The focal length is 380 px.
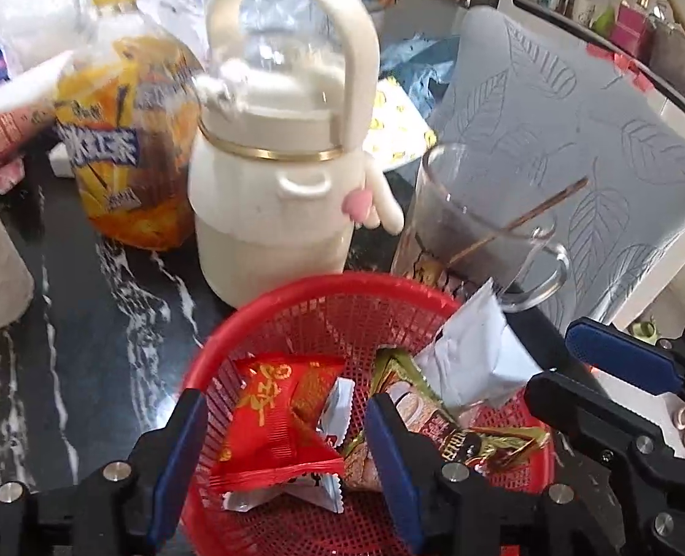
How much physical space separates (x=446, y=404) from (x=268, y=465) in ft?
0.30

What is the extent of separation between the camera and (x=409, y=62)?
1378 mm

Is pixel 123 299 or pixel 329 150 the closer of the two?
pixel 329 150

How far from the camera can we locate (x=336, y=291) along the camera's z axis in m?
0.20

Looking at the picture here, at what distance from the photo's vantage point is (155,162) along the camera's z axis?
0.657ft

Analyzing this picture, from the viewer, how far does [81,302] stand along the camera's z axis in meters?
0.22

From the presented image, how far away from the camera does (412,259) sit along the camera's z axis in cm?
21.9

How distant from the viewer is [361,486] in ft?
0.51

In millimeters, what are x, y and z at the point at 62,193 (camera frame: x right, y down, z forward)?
(-268, -90, 288)

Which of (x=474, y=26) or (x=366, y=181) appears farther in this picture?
(x=474, y=26)

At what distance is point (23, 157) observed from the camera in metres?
0.32

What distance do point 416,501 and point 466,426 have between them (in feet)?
0.34

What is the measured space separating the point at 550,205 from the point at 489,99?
1.241 ft

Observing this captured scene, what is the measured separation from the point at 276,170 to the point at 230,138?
25 mm

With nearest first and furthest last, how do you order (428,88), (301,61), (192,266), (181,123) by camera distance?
(301,61), (181,123), (192,266), (428,88)

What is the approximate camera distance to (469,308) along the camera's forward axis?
0.17 metres

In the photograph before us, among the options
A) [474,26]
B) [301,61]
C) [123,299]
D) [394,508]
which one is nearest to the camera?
[394,508]

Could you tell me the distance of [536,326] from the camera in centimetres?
28.8

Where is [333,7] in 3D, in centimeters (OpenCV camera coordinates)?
(0.1, -9.9, 11.2)

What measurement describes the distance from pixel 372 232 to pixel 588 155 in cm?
36.2

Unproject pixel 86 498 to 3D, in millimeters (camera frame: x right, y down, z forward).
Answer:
(-51, 45, 54)

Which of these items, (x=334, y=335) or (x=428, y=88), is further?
(x=428, y=88)

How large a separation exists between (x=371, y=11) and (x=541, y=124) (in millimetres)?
1572
